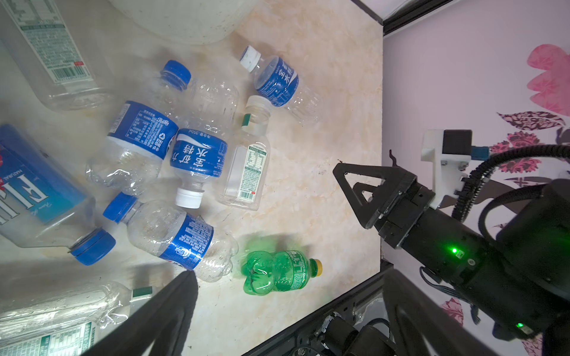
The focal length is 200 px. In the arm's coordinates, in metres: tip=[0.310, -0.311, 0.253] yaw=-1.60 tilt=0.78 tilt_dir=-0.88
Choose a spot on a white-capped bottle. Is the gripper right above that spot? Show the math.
White-capped bottle: pixel (278, 83)
Where the gripper would land: (191, 214)
Gap right in the picture ≈ 0.117 m
Gap up in the picture ≈ 0.180 m
Picture right, in the arm's axes = (cos(yaw), sin(yaw)) = (cos(-1.60), sin(-1.60)) = (-0.029, -1.000)
Picture up, in the arm's axes = (-sin(yaw), cos(yaw)) = (1.000, -0.029)
Move = gap right × picture right + gap up × picture up = 0.117 × (-0.029, -1.000) + 0.180 × (1.000, -0.029) = (0.177, -0.122) m
New position = tip + move = (0.310, -0.311) + (0.177, -0.122) = (0.487, -0.433) m
Distance to move = √(0.177² + (-0.122)²) = 0.215 m
Lined up (within 0.02 m)? 0.215 ≥ 0.02, so no
